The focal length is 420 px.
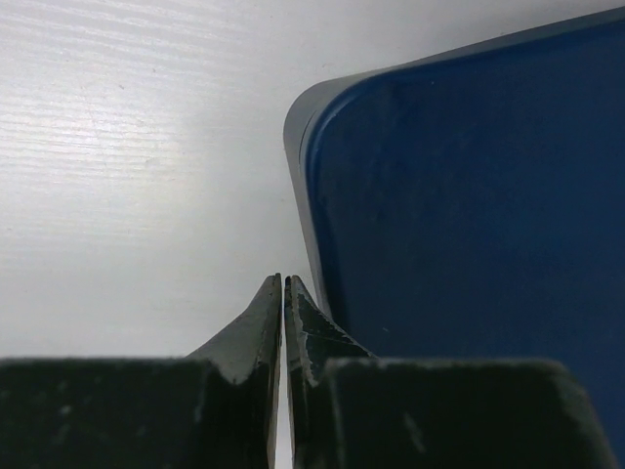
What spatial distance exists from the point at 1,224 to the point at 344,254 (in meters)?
0.15

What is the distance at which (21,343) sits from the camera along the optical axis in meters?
0.19

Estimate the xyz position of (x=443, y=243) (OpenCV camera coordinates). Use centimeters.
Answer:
(4.2, 0.3, 13.7)

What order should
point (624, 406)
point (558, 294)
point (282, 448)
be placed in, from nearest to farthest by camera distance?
point (282, 448)
point (558, 294)
point (624, 406)

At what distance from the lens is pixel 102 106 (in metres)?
0.16

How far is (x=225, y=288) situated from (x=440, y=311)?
0.10m

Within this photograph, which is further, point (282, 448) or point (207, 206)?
point (207, 206)

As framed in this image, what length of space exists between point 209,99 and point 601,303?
0.544 feet

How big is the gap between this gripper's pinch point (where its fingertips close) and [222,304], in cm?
6.4

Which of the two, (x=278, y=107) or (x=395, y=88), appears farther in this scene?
(x=278, y=107)

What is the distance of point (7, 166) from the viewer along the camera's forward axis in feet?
0.54

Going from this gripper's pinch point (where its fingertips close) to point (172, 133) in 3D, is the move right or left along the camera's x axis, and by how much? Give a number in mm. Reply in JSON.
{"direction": "left", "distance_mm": 47}

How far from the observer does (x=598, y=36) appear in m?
0.12

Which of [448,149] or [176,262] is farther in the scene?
[176,262]

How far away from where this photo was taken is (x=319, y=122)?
0.387 ft

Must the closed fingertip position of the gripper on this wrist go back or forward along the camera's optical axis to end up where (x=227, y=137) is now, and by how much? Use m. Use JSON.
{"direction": "forward", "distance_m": 0.025}

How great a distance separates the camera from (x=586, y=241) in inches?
5.83

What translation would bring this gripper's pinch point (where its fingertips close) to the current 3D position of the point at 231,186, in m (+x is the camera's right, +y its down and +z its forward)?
(-0.024, -0.038, 0.033)

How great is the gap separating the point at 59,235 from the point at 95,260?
18 millimetres

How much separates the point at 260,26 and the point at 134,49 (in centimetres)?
4.9

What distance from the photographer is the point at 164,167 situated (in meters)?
0.17

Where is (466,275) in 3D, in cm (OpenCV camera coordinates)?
(5.0, 1.3, 14.2)

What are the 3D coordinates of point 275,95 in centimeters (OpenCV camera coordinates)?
(-1.5, -5.7, 17.2)

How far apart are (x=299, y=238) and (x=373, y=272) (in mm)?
67

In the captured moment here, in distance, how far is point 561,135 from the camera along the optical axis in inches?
5.25

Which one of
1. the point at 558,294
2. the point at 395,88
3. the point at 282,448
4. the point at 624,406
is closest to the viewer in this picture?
the point at 282,448

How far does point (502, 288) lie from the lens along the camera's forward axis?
0.482 feet
